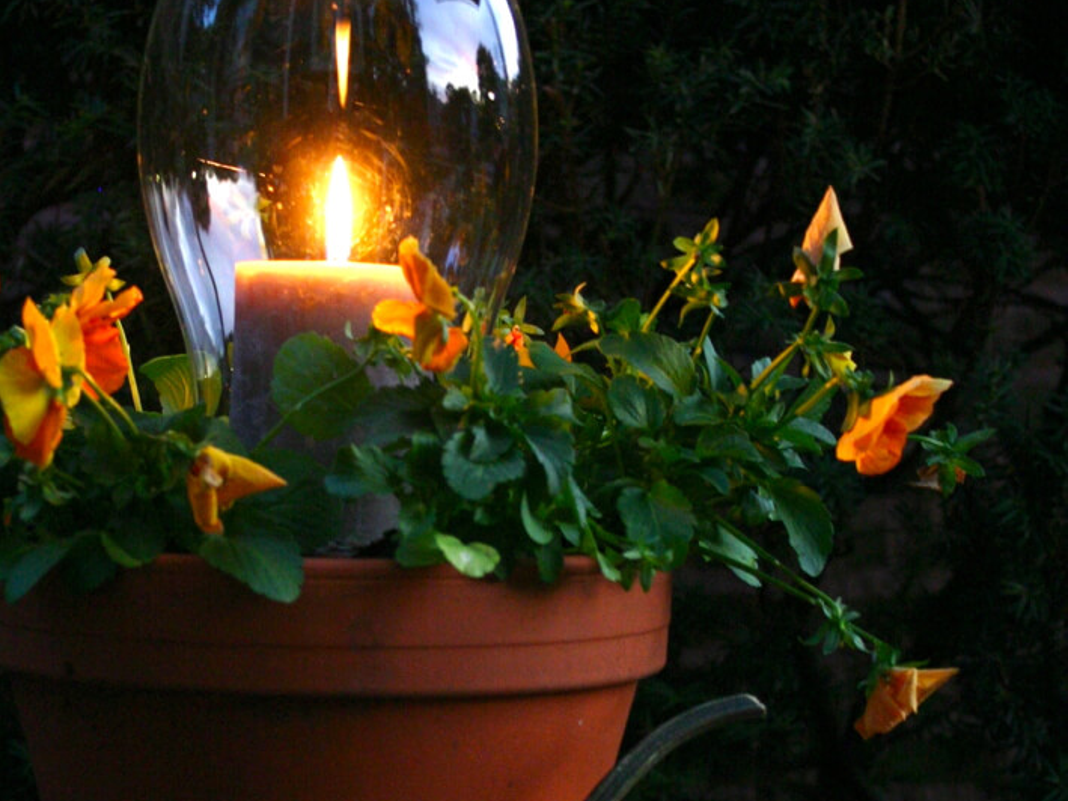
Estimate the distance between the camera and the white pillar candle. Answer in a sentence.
I'd estimate 1132mm.
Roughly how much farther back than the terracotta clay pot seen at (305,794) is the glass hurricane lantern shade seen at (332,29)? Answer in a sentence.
I'd say 178mm.
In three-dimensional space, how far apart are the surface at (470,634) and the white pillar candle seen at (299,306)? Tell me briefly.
Around 184mm, point to point.
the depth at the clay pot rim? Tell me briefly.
Looks like 1021mm.
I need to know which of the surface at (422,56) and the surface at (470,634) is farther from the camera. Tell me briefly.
the surface at (422,56)
